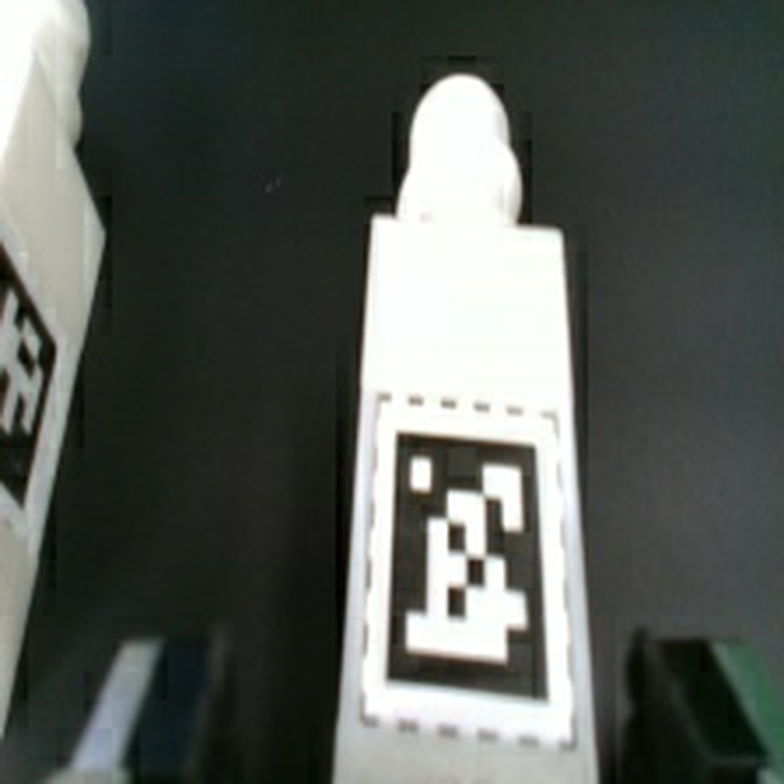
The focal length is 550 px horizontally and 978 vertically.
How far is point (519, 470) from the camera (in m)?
0.075
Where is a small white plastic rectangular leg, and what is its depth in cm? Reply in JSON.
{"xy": [463, 386], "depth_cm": 8.0}
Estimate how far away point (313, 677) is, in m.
0.097
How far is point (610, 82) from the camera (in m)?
0.146
